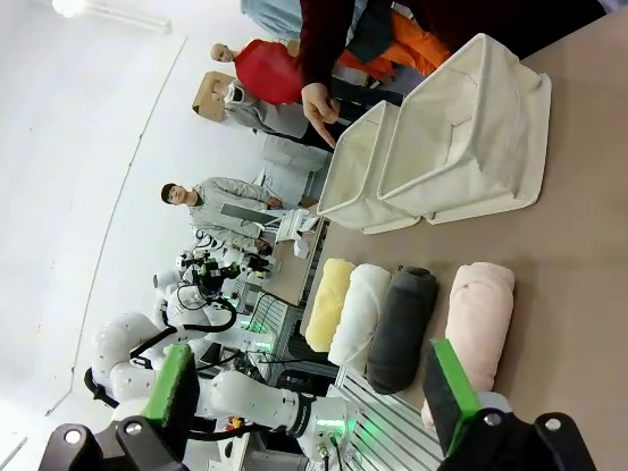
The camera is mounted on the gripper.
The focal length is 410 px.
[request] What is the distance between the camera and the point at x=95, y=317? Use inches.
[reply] about 163.3 in
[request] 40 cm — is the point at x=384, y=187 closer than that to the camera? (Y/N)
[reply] N
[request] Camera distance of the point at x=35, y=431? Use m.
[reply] about 3.128 m
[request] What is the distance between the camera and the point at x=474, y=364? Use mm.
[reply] about 439 mm
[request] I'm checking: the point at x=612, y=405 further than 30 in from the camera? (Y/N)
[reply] N
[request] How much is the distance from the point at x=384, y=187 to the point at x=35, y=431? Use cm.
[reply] about 429.3 cm
